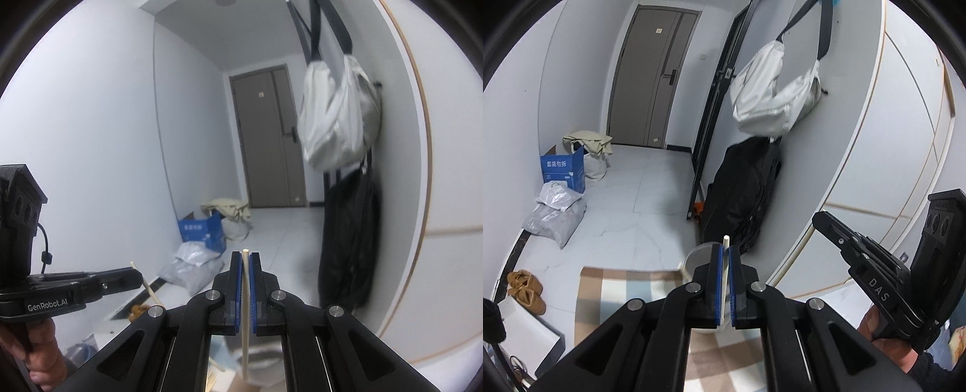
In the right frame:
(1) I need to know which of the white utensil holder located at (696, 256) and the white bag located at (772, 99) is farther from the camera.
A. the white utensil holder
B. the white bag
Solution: B. the white bag
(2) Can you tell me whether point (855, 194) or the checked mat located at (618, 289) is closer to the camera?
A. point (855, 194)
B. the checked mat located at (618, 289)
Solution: B. the checked mat located at (618, 289)
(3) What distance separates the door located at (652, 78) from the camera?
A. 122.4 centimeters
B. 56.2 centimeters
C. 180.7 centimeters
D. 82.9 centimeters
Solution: C. 180.7 centimeters
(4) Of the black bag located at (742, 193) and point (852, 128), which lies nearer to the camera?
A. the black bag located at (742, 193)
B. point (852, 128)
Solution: B. point (852, 128)
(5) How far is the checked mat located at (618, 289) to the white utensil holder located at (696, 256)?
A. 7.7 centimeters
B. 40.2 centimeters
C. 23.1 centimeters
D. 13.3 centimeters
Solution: C. 23.1 centimeters
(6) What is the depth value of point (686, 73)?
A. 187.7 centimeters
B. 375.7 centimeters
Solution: A. 187.7 centimeters
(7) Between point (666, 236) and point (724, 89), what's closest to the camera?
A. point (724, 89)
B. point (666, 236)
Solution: A. point (724, 89)
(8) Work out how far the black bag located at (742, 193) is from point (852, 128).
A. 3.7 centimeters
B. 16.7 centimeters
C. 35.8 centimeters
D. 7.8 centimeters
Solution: C. 35.8 centimeters
